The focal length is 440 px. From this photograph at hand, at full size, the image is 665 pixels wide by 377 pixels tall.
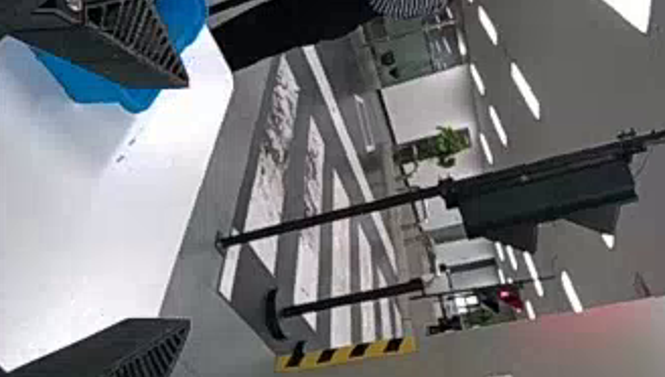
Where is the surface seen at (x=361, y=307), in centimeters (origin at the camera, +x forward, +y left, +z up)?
(467.7, -31.8, -127.5)

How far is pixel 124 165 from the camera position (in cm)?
53.4

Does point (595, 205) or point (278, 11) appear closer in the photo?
point (595, 205)

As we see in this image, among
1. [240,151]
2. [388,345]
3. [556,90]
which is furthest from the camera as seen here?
[556,90]

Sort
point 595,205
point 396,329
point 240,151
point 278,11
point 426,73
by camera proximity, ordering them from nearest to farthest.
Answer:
point 595,205 < point 278,11 < point 240,151 < point 396,329 < point 426,73

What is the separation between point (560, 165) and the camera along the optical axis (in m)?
1.838

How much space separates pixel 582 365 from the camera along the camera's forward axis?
6.122 feet

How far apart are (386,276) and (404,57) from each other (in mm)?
3505

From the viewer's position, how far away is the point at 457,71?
6.852 m

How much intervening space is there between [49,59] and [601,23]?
3999mm

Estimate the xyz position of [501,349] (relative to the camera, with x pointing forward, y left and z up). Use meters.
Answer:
(2.044, -0.806, -0.769)

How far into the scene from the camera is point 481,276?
8537 mm

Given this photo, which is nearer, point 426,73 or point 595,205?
point 595,205

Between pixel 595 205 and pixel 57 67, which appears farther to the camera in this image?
pixel 595 205

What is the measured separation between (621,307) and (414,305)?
5.781 meters

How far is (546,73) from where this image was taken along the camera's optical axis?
4613mm

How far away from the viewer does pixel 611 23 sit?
3.278 m

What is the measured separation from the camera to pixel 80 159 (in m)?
0.469

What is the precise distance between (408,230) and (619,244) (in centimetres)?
459.5

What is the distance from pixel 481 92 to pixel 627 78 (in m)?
3.596

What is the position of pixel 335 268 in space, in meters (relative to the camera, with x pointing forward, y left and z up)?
(4.050, -0.031, -0.742)

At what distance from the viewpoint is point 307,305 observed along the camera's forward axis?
260.4cm

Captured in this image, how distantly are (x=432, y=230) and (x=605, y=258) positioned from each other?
4.290 meters
